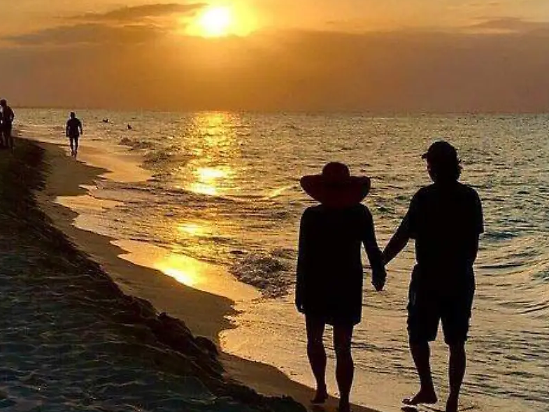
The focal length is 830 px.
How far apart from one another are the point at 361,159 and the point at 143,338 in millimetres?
58595

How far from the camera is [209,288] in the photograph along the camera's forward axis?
46.3ft

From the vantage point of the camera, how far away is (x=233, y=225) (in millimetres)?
24083

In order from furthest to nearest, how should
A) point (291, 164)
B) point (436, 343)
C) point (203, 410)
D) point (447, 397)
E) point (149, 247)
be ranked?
point (291, 164) → point (149, 247) → point (436, 343) → point (447, 397) → point (203, 410)

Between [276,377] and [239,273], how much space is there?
286 inches

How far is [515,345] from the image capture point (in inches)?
426

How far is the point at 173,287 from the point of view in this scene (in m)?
13.6

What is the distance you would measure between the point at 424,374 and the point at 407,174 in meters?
43.9

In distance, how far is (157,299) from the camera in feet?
40.6

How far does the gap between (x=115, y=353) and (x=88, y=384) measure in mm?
922

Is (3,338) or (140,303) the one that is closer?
(3,338)

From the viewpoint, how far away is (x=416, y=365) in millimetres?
7782

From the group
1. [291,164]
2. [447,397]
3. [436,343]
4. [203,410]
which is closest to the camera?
[203,410]

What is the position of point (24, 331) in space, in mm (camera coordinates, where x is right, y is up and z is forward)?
(-2457, -1270, 8747)

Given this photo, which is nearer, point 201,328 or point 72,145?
point 201,328

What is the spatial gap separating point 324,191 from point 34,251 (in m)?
7.81

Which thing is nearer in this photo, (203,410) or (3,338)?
(203,410)

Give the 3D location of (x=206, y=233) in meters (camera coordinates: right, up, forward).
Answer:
(-1.66, -0.73, 21.63)

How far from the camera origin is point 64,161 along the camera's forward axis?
4504 cm

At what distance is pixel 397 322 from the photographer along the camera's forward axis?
1178 cm

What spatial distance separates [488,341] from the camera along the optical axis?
11.0 m

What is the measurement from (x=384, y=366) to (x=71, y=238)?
31.3ft

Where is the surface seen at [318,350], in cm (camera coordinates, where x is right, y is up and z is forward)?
(39, -127, 735)
